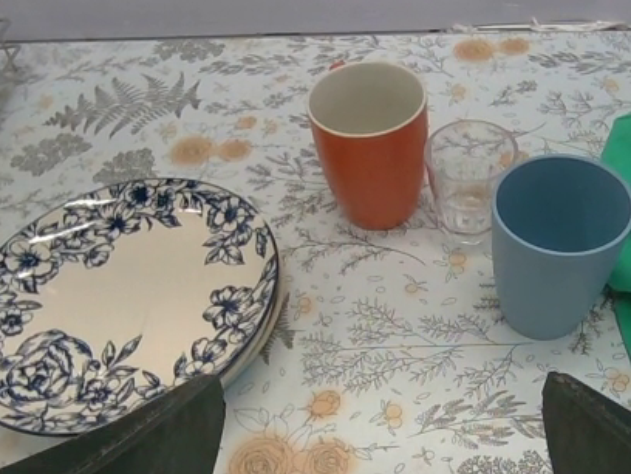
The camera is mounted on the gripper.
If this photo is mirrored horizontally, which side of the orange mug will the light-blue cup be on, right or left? left
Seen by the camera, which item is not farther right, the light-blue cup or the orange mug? the orange mug
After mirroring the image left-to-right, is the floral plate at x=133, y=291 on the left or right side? right
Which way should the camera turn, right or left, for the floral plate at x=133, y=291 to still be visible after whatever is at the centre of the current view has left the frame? left
